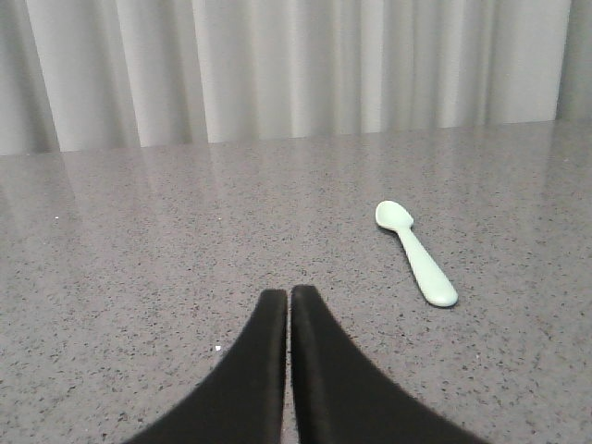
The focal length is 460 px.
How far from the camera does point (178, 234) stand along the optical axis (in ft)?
1.477

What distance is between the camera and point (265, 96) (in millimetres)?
803

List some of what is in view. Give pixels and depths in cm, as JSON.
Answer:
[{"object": "spoon", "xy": [415, 252], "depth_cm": 36.7}]

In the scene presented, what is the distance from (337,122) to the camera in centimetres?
80.9

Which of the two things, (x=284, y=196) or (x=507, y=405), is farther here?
(x=284, y=196)

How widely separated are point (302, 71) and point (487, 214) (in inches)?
15.98

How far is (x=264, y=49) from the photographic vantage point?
772 millimetres

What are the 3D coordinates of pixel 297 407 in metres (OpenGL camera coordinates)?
(0.003, -0.046, -0.104)

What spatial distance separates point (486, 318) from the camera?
30.0 centimetres

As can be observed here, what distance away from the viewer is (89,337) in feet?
1.027

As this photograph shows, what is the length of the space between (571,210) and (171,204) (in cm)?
41.0

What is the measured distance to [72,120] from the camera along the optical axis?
30.89 inches

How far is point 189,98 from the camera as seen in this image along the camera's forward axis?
799mm

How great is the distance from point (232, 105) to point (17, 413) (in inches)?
23.54

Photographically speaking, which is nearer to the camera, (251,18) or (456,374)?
(456,374)

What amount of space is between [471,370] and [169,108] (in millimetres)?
662

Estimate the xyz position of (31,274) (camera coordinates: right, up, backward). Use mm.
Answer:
(-217, -61, -400)

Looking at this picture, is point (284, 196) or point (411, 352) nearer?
point (411, 352)
